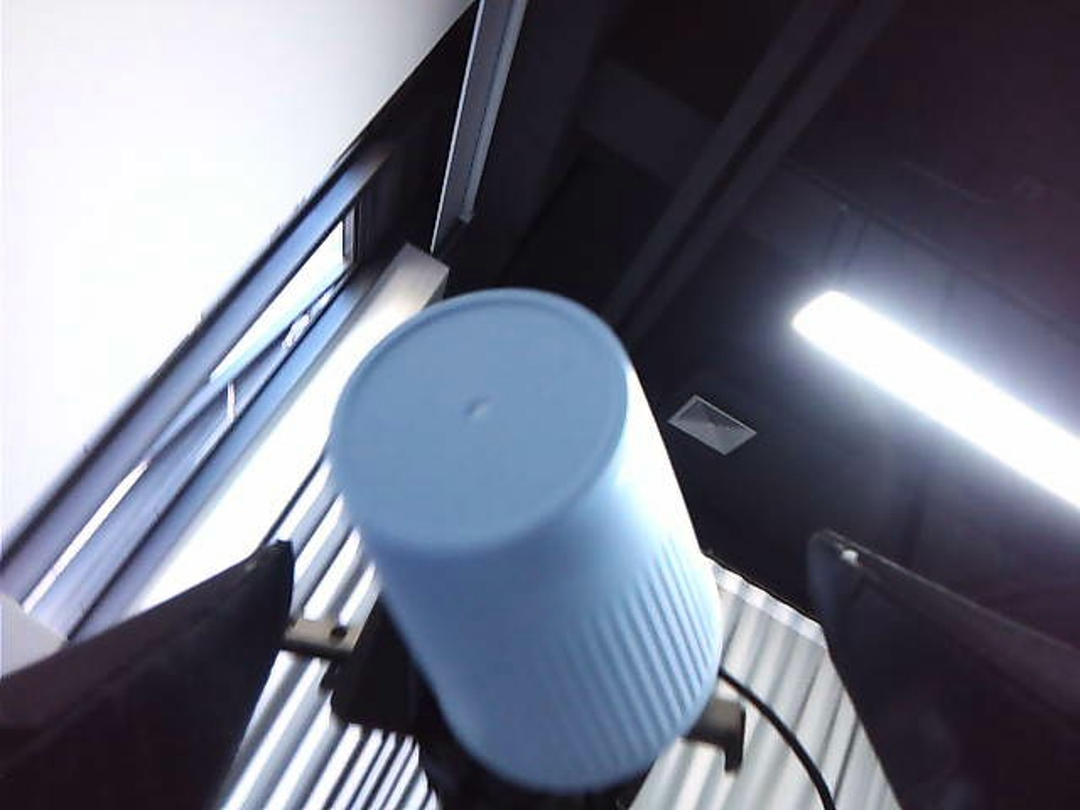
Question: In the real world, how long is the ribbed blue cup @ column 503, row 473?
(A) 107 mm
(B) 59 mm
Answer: A

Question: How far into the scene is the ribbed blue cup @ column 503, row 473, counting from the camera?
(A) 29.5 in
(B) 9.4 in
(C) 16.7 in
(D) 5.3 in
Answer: D

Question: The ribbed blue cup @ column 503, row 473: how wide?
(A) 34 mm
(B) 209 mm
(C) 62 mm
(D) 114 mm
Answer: C

